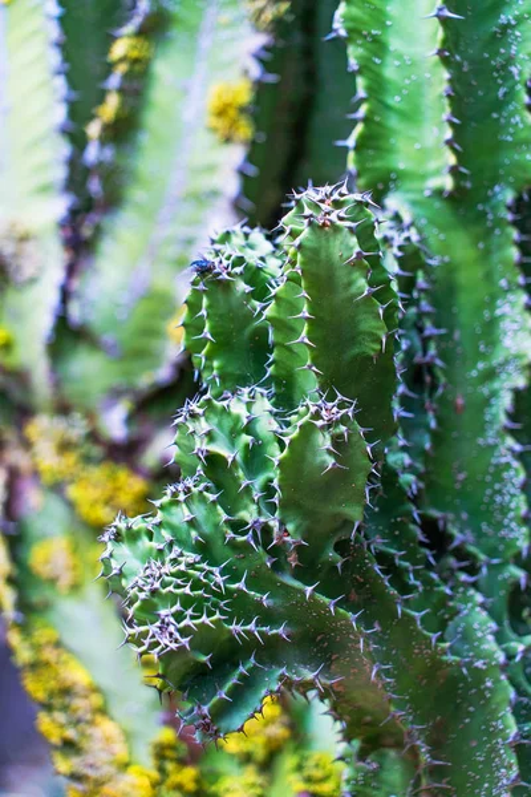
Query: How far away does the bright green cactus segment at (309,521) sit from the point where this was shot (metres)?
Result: Estimated at 0.535 m.
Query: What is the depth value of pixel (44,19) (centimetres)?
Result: Pixel (44,19) sits about 76.0 cm away.
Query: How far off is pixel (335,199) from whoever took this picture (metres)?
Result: Roughly 0.526 m from the viewpoint.
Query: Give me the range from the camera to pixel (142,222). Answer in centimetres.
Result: Roughly 78.2 cm from the viewpoint.
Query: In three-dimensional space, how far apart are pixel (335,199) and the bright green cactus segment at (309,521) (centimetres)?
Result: My estimate is 13.3 cm.
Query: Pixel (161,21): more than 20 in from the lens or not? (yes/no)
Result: yes
